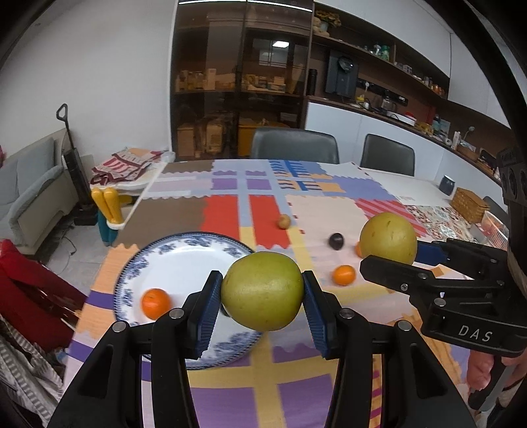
Moving a pointer rightward across the image, is the dull green pear-like fruit at <262, 287> reached after the greenish fruit at <387, 235>? no
With view-space z negative in front of the camera, would the small brown fruit at <284, 222> or the greenish fruit at <387, 235> have a z of greater magnitude? Answer the small brown fruit at <284, 222> or the greenish fruit at <387, 235>. the small brown fruit
Sorting items by how far they are from the camera, closest first, does the dull green pear-like fruit at <262, 287> come after the small brown fruit at <284, 222>? no
Suppose two copies of the greenish fruit at <387, 235> slid sideways at the same speed in opposite directions. Which way, right or left, is the one that exits the photo last going? left
